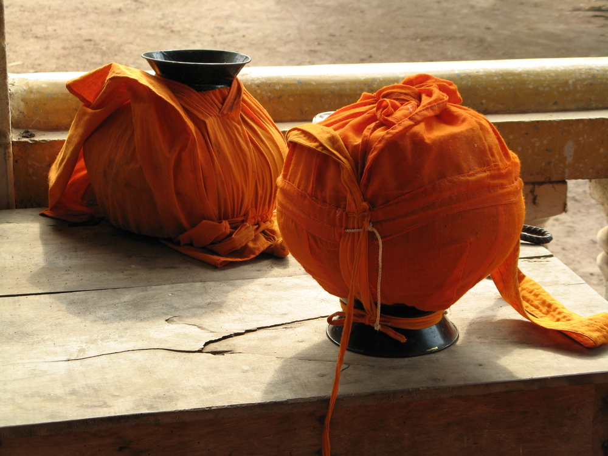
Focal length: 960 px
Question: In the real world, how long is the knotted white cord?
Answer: 11.0 cm

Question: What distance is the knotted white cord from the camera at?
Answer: 99.1 cm

